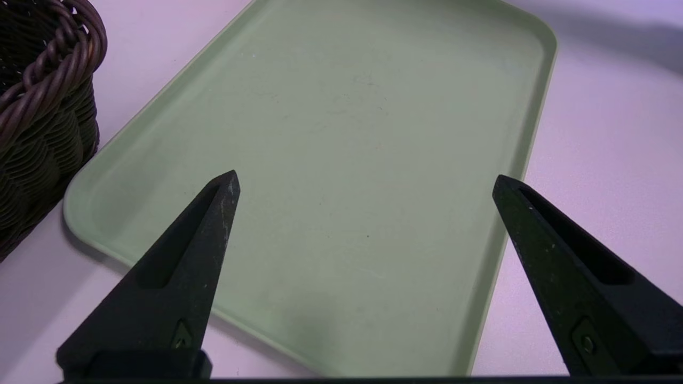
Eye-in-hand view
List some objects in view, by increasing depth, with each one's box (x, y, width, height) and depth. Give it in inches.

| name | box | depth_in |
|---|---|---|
| brown wicker basket | [0, 0, 107, 261] | 6.0 |
| green plastic tray | [65, 0, 491, 376] | 10.6 |

